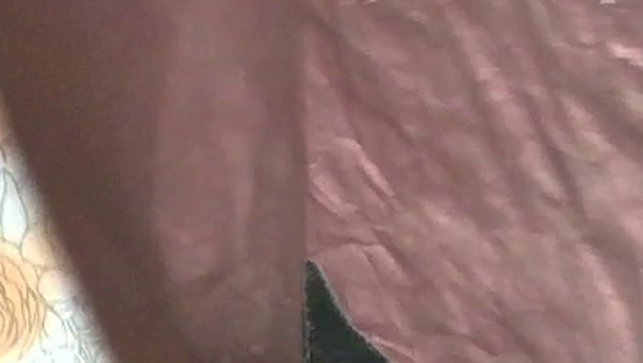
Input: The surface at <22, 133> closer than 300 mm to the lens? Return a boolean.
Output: true
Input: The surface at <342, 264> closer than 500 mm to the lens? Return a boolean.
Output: true
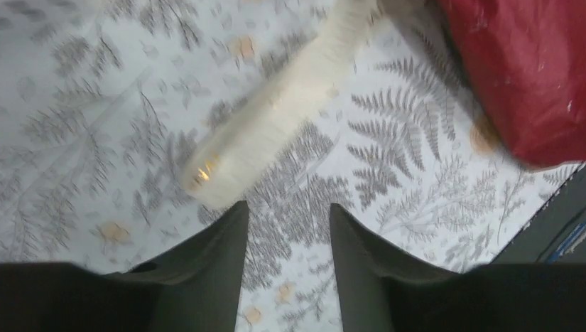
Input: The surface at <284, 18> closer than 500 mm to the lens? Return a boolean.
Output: true
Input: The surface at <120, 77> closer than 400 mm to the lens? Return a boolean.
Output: true
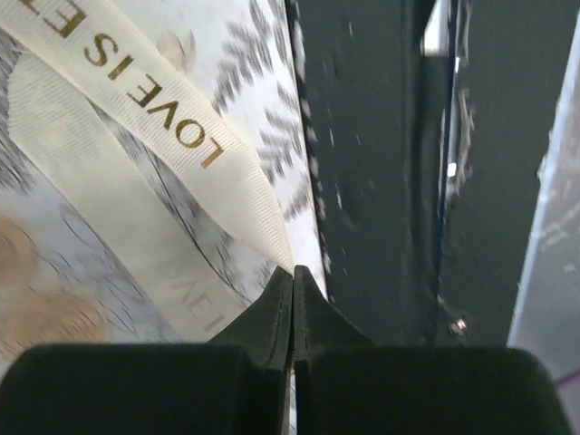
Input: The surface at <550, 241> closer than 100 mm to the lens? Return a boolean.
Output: false
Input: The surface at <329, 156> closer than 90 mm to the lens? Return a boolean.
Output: false
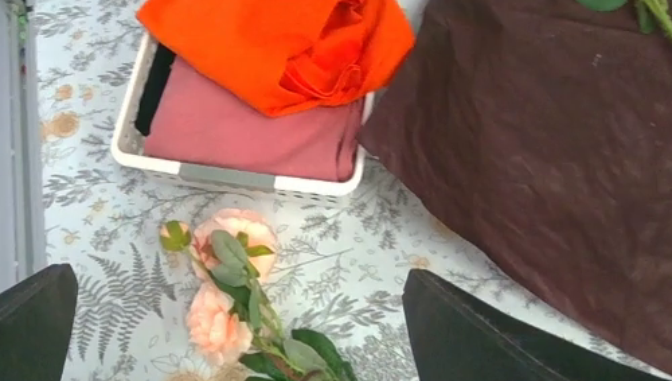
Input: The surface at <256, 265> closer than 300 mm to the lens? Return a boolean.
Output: false
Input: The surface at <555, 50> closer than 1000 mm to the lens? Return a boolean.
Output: true
